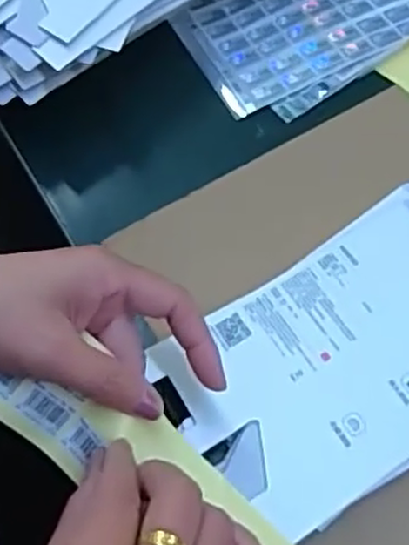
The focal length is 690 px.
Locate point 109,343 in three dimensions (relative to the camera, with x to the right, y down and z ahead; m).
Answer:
(-0.051, 0.035, 0.379)

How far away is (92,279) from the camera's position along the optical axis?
0.353m

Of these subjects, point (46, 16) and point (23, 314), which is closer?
point (23, 314)

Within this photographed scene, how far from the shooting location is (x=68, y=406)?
379 millimetres

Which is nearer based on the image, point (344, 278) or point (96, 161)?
point (344, 278)

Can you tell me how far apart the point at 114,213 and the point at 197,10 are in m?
0.196

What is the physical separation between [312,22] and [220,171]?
159 mm

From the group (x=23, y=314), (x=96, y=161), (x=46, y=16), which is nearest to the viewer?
(x=23, y=314)

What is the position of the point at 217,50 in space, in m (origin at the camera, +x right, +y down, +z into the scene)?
(0.012, -0.180, 0.541)

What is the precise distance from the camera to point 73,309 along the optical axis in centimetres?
35.5

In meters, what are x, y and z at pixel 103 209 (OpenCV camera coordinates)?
(-0.072, -0.046, 0.489)

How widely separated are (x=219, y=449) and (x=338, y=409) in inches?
2.74

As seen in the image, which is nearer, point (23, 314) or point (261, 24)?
point (23, 314)

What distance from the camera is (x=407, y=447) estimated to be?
16.22 inches

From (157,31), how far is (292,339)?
28.3cm

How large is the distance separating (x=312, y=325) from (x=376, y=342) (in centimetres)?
3.7

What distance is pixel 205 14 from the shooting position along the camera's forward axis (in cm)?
55.0

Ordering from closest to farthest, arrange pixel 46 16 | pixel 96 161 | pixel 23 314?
pixel 23 314 → pixel 46 16 → pixel 96 161

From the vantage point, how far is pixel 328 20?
546 mm

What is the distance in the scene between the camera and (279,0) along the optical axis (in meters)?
0.557

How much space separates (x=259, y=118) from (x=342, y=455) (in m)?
0.239

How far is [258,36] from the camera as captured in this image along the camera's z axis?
1.781ft

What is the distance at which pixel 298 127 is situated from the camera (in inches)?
20.38
